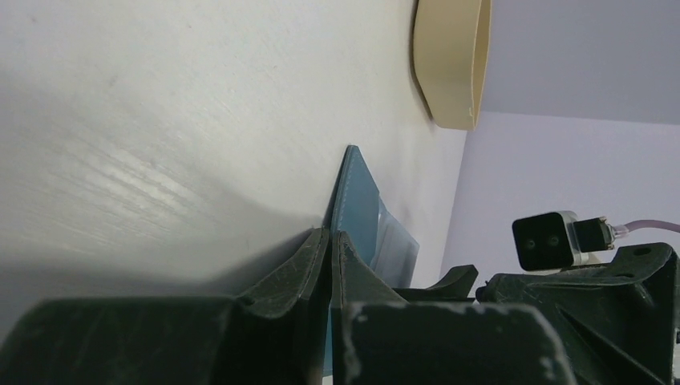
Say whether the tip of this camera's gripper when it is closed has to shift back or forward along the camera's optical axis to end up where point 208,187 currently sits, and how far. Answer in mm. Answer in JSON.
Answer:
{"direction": "back", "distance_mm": 60}

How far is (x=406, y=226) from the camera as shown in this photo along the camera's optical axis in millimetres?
336

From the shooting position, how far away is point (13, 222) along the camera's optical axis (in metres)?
0.053

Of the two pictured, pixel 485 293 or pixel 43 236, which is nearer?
pixel 43 236

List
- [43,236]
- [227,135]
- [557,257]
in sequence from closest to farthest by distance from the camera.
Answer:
[43,236] → [227,135] → [557,257]

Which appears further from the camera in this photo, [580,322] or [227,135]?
[580,322]

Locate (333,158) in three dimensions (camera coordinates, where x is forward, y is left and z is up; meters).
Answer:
(0.158, 0.005, 0.017)

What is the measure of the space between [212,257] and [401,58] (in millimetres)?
189

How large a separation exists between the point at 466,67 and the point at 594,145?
2.378 feet

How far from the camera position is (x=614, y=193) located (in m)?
0.731

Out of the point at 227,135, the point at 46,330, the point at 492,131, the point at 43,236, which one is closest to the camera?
the point at 46,330

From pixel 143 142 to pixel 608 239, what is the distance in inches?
11.38

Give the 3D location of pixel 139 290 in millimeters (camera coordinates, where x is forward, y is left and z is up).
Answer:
(75, 45, -20)

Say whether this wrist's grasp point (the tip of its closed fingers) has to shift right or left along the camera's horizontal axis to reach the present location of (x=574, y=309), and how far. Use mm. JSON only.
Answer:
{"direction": "right", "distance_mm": 106}

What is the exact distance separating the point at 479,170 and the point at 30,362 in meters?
0.888

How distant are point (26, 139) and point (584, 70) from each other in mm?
824

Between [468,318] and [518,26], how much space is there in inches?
28.54

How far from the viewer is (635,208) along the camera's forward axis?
71.0 cm

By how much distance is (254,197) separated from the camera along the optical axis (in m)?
0.108

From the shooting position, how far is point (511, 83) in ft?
2.472

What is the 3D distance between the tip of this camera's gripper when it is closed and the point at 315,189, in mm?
21

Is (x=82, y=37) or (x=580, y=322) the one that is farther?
(x=580, y=322)

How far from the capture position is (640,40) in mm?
564

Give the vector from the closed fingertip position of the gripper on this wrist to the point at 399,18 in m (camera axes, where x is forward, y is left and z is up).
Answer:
(0.065, -0.039, 0.127)

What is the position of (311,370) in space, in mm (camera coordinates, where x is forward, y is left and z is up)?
(83, 8, -42)

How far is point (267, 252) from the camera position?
119 mm

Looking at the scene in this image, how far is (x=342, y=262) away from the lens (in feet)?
0.334
